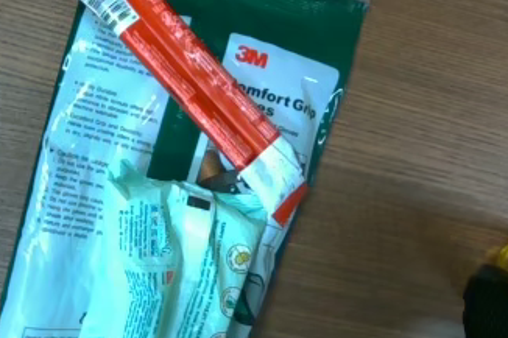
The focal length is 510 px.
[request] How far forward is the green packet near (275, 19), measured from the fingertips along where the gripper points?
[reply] 18.3 cm
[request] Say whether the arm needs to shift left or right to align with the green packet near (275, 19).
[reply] right
